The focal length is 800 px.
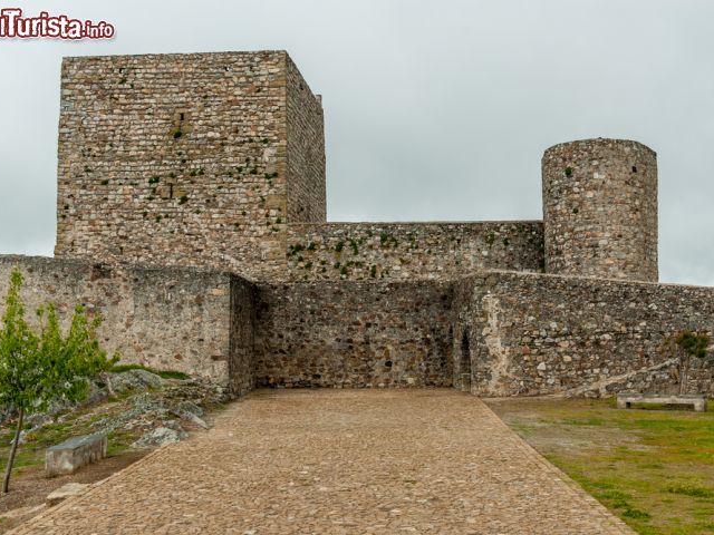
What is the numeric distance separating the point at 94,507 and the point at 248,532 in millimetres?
2083

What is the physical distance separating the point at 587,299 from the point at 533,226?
6023mm

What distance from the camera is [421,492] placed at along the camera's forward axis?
28.4 feet

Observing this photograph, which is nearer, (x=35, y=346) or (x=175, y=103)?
(x=35, y=346)

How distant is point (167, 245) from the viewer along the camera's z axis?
83.1 ft

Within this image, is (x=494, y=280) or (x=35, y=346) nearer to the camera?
(x=35, y=346)

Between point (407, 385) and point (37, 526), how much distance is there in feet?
47.3

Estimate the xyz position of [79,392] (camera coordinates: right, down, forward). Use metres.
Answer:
(-4.15, 1.88, 11.87)

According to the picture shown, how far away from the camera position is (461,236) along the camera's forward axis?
24361 millimetres

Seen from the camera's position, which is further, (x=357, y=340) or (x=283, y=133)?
(x=283, y=133)

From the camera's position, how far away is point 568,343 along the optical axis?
60.6 feet

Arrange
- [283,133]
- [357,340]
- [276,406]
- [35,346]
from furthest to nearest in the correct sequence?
[283,133] > [357,340] > [276,406] > [35,346]

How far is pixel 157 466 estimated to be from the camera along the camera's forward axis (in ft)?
34.3

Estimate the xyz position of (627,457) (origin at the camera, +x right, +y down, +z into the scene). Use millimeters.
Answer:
(3621, 2546, 10692)

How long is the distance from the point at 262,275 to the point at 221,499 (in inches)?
654

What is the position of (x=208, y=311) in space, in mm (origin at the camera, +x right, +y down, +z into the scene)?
(-3464, 1025, 18482)

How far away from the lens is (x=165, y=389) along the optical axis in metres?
16.5

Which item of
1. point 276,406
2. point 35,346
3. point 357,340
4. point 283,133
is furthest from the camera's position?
point 283,133

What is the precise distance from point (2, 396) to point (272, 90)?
1633 cm

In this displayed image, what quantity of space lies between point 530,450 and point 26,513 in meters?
6.48

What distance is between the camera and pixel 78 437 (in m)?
12.2

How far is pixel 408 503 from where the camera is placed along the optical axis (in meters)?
8.15

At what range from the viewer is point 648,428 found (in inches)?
533
